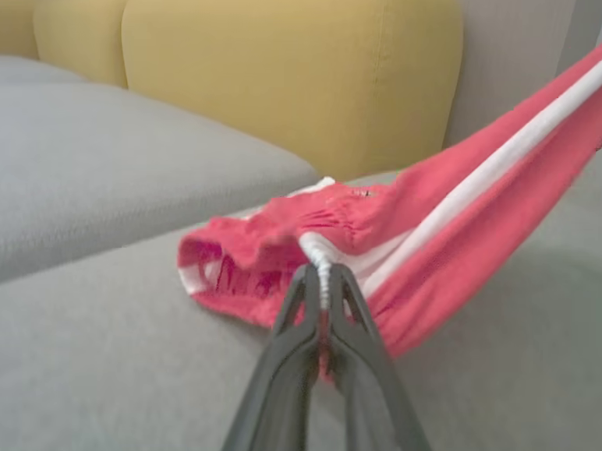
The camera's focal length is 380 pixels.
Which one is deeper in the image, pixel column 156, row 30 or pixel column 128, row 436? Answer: pixel column 156, row 30
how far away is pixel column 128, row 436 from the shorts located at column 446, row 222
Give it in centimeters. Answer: 15.7
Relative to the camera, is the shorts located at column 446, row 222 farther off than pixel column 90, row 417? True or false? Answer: false
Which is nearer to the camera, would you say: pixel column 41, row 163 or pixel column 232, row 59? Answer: pixel column 41, row 163
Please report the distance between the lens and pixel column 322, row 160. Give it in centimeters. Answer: 77.5
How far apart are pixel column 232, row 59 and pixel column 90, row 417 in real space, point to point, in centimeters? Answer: 89.5
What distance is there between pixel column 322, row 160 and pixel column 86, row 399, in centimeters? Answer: 65.3
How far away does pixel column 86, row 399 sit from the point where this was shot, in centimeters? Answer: 17.4
